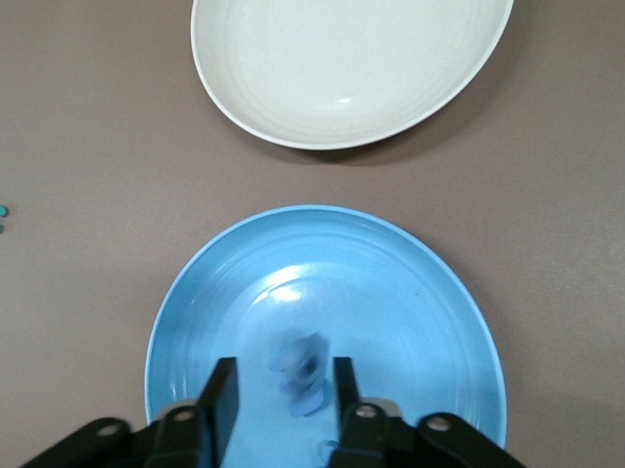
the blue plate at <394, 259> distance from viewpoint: 23.1 cm.
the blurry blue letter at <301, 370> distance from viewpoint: 23.8 cm.
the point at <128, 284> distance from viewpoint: 29.7 cm.
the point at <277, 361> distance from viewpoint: 24.9 cm.
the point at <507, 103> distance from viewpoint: 23.9 cm.
